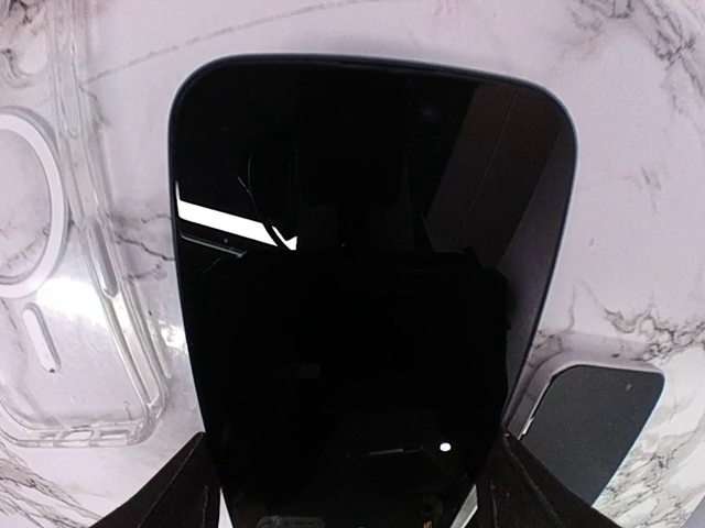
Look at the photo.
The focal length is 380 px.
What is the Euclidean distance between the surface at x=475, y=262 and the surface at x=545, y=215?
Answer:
0.027 m
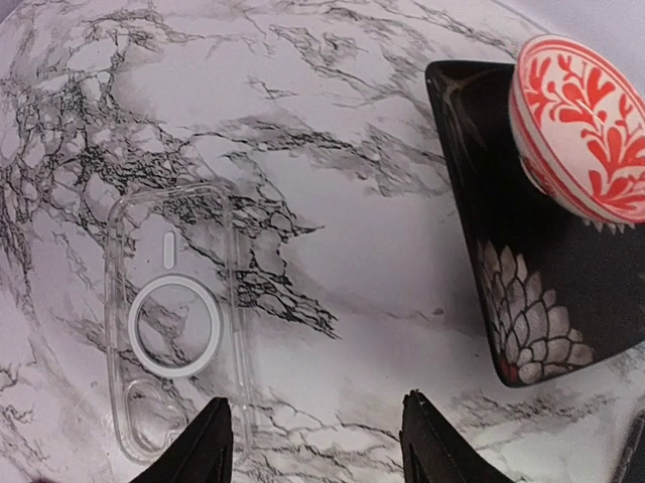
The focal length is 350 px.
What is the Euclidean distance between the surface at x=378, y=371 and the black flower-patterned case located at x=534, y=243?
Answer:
0.115 m
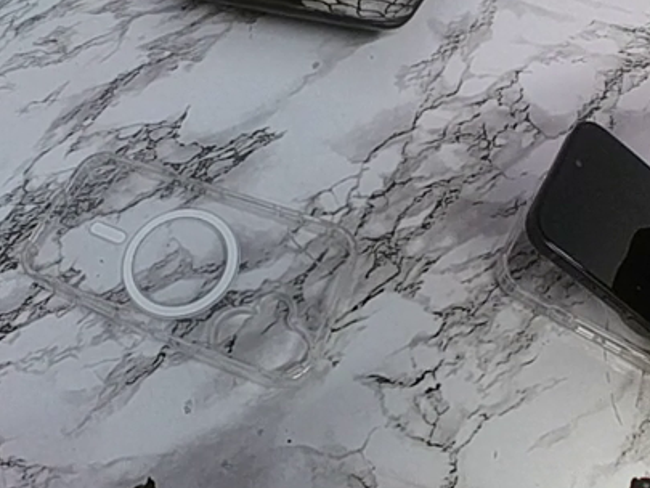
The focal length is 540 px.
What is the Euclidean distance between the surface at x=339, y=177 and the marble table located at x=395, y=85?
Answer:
0.072 m
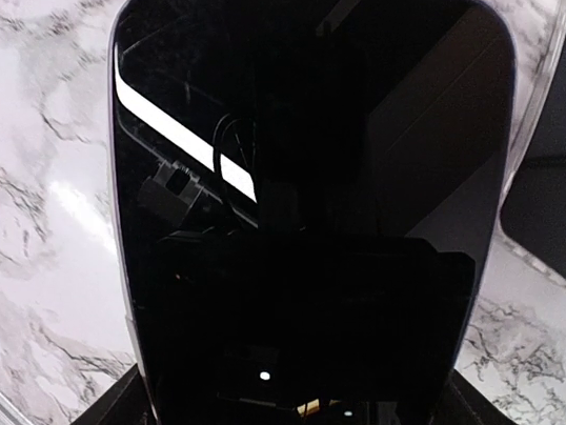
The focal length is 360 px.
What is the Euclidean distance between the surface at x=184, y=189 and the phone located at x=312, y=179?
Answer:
0.022 m
